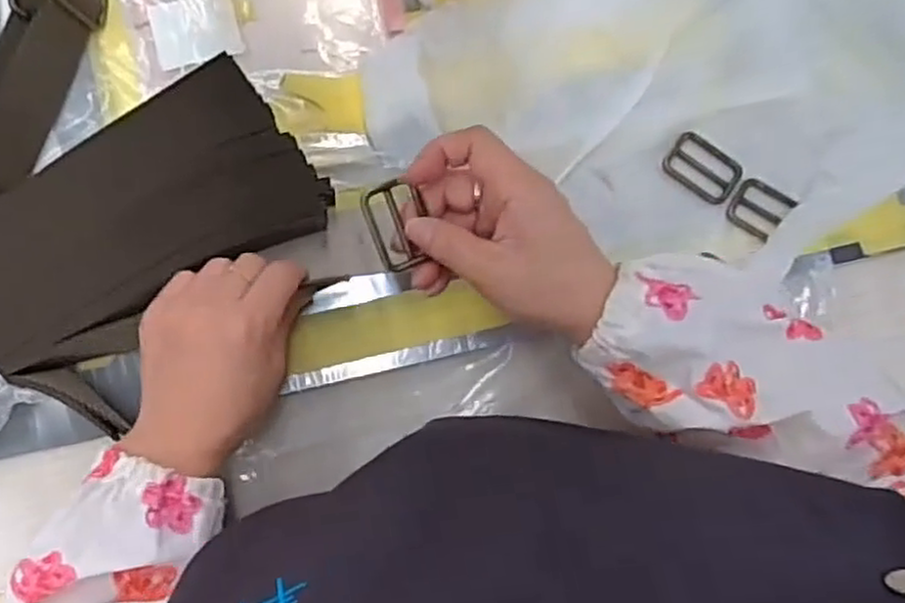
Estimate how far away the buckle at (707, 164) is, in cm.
43.0
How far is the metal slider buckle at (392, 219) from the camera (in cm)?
35.3
